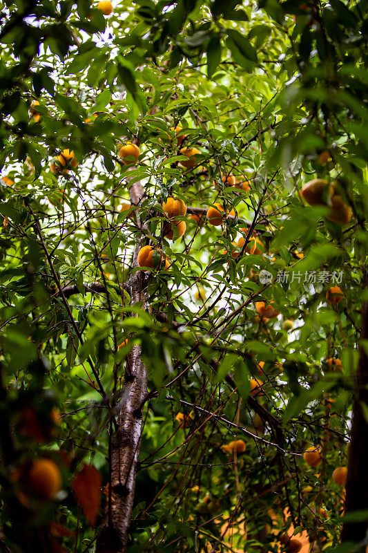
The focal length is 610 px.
I'm curious how wide the ripe peach at (45, 478) is. Reply in plain English.

Around 56mm, I'd say.

What's the camera depth reading for the ripe peach at (45, 478)? Reply in plain English.

Its depth is about 848mm.

